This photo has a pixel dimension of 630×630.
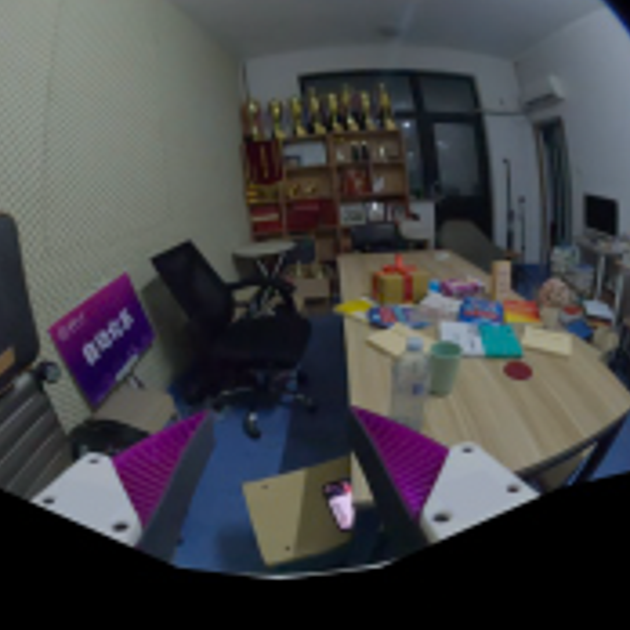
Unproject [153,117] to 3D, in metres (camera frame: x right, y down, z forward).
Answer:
(-0.988, -1.237, 1.509)

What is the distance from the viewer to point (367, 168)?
3.222m

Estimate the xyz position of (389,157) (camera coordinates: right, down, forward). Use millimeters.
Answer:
(878, -1744, 3185)

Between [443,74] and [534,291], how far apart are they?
2.827 metres

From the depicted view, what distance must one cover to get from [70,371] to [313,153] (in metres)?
3.229

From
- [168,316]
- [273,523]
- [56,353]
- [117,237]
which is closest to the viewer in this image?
[273,523]

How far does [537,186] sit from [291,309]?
12.571 ft

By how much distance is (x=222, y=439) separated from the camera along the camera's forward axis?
1.594 metres

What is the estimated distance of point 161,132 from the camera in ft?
5.323

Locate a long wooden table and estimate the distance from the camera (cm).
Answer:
(519, 389), 64.3 cm

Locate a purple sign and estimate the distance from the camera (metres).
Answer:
(103, 334), 1.222 metres

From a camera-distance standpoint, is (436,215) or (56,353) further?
(436,215)

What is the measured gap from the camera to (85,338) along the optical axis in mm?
1100

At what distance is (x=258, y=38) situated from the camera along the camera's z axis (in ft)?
7.744

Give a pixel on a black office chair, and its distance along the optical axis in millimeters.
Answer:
(219,316), 1783 millimeters

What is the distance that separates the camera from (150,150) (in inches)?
60.75

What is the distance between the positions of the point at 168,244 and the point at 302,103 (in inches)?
96.38

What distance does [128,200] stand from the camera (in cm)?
140.9

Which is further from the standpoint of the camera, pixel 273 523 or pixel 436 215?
pixel 436 215

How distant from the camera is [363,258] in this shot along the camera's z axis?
2022 millimetres
